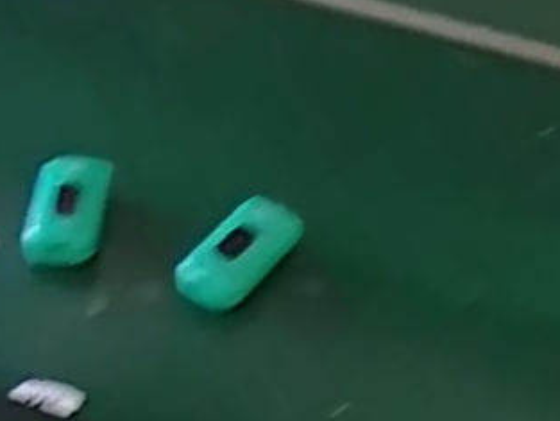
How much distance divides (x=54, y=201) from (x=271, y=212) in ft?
0.387

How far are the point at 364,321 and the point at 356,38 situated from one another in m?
0.198

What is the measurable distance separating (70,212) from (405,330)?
0.200m

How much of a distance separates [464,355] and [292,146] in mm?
166

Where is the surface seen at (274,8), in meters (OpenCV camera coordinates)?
(-0.004, -0.145, 0.816)

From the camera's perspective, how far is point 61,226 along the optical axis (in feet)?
1.930

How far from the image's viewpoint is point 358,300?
2.107 feet

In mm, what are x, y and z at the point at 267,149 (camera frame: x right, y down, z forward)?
(-8, -37, 692)

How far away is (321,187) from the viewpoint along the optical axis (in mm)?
685

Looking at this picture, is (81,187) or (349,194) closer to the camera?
(81,187)

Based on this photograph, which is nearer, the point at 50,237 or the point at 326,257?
the point at 50,237

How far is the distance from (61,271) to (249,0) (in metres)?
0.306

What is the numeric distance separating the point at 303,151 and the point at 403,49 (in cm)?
10.2

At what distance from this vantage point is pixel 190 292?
0.579 meters

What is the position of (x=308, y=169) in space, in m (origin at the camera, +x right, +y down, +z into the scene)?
(0.017, -0.025, 0.690)

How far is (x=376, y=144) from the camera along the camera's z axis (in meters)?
0.700

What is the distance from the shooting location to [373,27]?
2.509ft

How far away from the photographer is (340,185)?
68.7 centimetres

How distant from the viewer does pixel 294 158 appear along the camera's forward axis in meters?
0.693

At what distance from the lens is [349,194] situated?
687mm
